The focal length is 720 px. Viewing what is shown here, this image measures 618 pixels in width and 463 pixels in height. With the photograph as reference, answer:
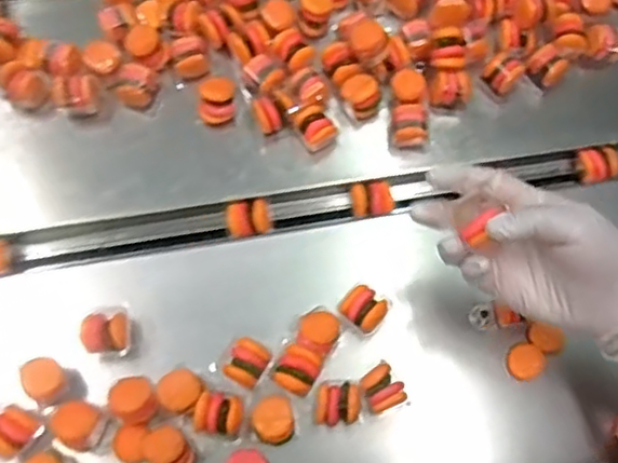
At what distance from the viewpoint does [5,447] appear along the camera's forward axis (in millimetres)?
514

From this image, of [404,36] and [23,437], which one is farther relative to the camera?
[404,36]

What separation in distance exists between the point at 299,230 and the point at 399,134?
11.4 centimetres

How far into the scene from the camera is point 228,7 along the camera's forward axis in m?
0.641

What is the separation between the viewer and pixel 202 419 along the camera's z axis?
1.664 feet

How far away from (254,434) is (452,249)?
20.3 centimetres

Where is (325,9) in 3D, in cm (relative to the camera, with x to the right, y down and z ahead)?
(1.6, -19.3, 63.9)

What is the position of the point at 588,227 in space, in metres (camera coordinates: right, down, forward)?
(0.164, -0.003, 0.407)

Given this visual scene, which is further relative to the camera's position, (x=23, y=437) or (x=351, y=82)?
(x=351, y=82)

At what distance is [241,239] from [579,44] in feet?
1.135

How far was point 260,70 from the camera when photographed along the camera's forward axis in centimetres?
61.6

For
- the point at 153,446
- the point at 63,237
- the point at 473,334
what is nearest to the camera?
the point at 153,446

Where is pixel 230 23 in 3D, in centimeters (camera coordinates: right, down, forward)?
(-6.5, -17.8, 64.1)

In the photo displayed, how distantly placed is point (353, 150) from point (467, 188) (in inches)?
17.75

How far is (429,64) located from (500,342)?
0.249m

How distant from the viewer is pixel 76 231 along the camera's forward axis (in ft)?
2.030

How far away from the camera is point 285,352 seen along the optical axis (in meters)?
0.527

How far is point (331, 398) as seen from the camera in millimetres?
511

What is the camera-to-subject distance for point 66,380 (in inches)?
21.29

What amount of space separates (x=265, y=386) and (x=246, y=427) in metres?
0.031

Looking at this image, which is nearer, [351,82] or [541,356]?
[541,356]

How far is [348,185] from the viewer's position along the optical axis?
60.6cm

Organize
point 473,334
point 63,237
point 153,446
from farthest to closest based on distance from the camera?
1. point 63,237
2. point 473,334
3. point 153,446
